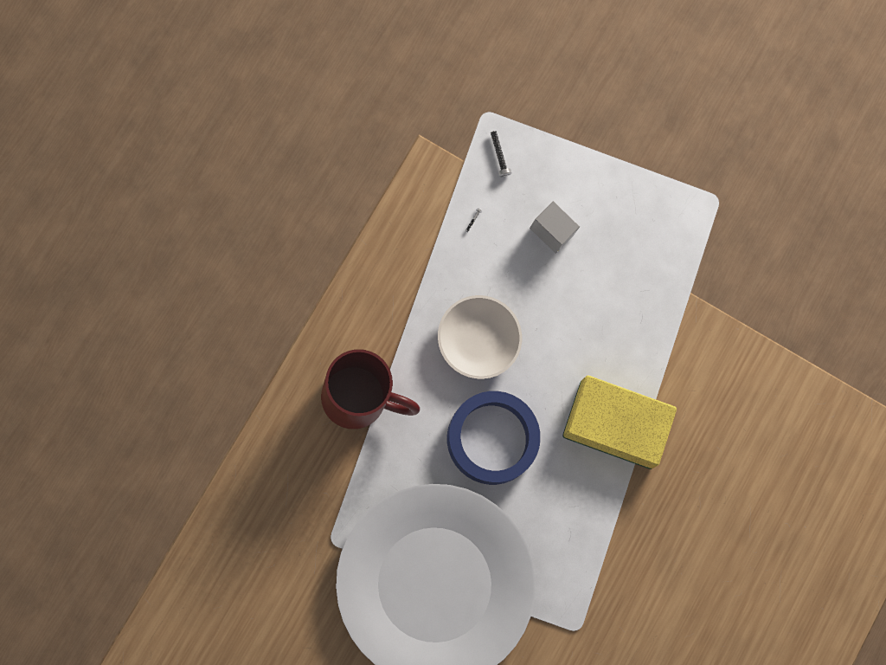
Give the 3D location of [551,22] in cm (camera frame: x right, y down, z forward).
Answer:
(18.1, -51.7, 317.6)

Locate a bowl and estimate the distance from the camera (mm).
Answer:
(479, 337), 2134 mm

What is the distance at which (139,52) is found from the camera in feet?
10.132

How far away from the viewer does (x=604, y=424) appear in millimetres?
2099

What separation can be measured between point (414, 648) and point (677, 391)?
0.415m

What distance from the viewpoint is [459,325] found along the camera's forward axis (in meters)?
2.134

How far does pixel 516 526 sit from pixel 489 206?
0.365 m

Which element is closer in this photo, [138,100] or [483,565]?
[483,565]

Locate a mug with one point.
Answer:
(361, 390)

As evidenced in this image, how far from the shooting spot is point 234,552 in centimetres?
206.4

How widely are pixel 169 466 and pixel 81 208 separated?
0.437m

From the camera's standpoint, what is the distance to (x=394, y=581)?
2.071 metres

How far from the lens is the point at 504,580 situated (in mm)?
2079

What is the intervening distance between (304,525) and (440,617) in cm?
17.9

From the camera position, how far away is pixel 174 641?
2.039m

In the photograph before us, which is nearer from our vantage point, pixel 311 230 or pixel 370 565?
pixel 370 565

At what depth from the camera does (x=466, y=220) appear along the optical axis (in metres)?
2.163

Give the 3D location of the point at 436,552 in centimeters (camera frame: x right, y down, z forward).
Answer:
(-0.7, 24.0, 208.2)
